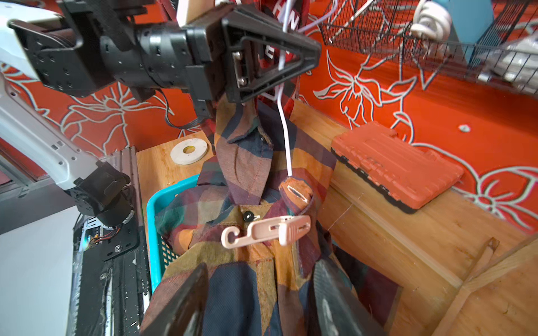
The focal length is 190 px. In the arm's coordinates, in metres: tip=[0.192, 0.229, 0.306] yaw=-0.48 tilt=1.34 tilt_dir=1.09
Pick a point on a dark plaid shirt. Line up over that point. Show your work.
Dark plaid shirt: at (241, 291)
Going straight down, the gripper lands at: (265, 317)
Offset right in the picture ≈ -0.019 m
Offset up in the picture ≈ 0.015 m
Picture right, in the arm's axes = (cos(yaw), sin(yaw)) = (cos(-0.48), sin(-0.48)) = (0.887, -0.462)
Picture up, in the arm's axes = (-sin(yaw), cos(yaw)) = (0.462, 0.887)
Move = offset right × picture right + offset up × picture up = -0.019 × (0.887, -0.462) + 0.015 × (0.462, 0.887) = (-0.010, 0.022) m
Target = tip + move = (0.192, 0.229) + (-0.010, 0.022) = (0.182, 0.251) m
Distance to move = √((-0.010)² + 0.022²) = 0.024 m
Lined up before the move (within 0.02 m)? 0.024 ≥ 0.02, so no
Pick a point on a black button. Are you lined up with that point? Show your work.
Black button: at (247, 216)
Going straight down, the gripper lands at: (265, 317)
Offset right in the picture ≈ -0.021 m
Offset up in the picture ≈ 0.092 m
Picture right, in the arm's axes = (cos(yaw), sin(yaw)) = (cos(-0.48), sin(-0.48)) = (0.887, -0.462)
Picture up, in the arm's axes = (-sin(yaw), cos(yaw)) = (0.462, 0.887)
Move = offset right × picture right + offset up × picture up = -0.021 × (0.887, -0.462) + 0.092 × (0.462, 0.887) = (0.024, 0.091) m
Target = tip + move = (0.192, 0.229) + (0.024, 0.091) = (0.216, 0.320) m
Distance to move = √(0.024² + 0.091²) = 0.094 m
Lined up (within 0.02 m)? 0.094 ≥ 0.02, so no
